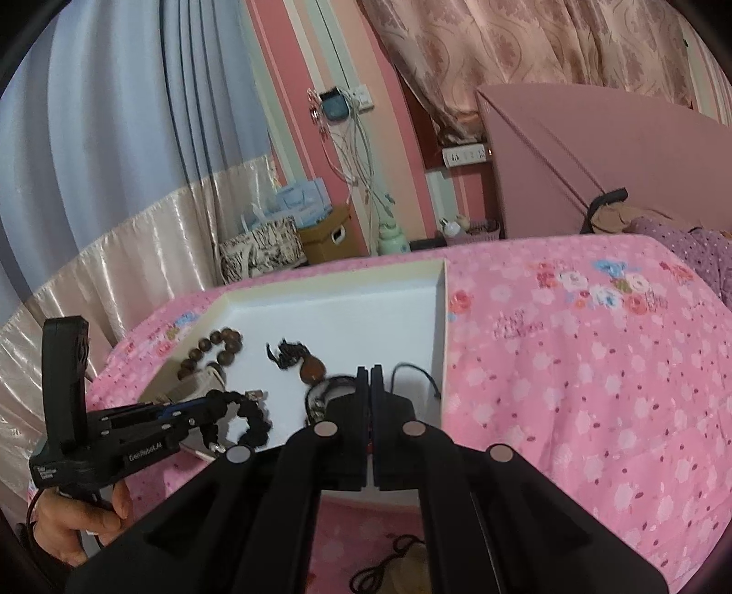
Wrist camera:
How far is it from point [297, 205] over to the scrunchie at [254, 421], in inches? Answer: 36in.
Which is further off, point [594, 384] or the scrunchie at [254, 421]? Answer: The scrunchie at [254, 421].
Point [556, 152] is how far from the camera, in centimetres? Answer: 63cm.
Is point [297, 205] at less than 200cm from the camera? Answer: Yes.
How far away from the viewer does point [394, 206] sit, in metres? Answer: 0.99m.
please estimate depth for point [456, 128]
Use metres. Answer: 0.77m.
